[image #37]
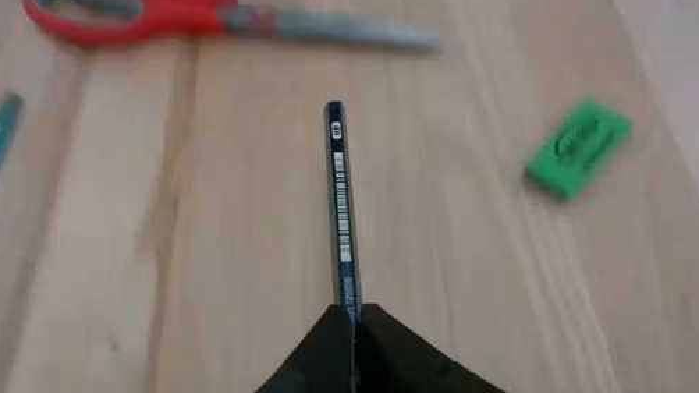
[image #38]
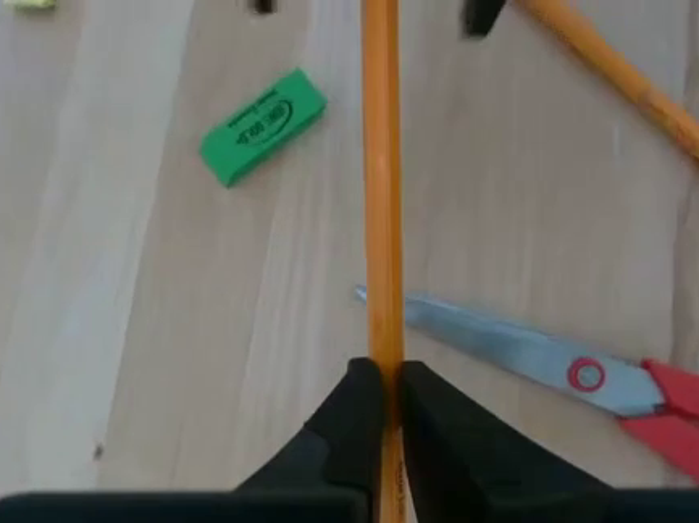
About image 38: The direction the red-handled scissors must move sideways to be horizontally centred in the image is left.
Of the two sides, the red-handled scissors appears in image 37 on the left.
